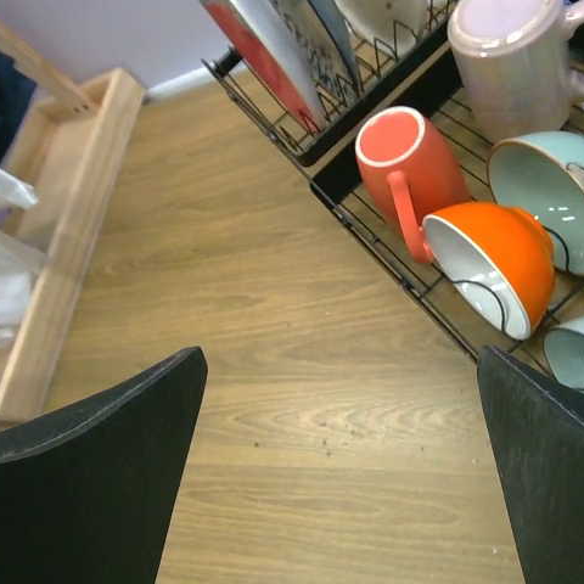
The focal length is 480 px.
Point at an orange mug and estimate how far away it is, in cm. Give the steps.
Position in the image: (408, 164)
Edges: (376, 205), (453, 157)
Size in pixels = √((453 − 376)² + (205 − 157)²) = 91 px
True size ≈ 7.3 cm
Distance from the camera = focal length × true size ÷ size in pixels = 480 × 7.3 ÷ 91 = 38.5 cm
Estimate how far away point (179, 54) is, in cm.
75.3
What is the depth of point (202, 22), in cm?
70.0
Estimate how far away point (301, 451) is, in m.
0.443
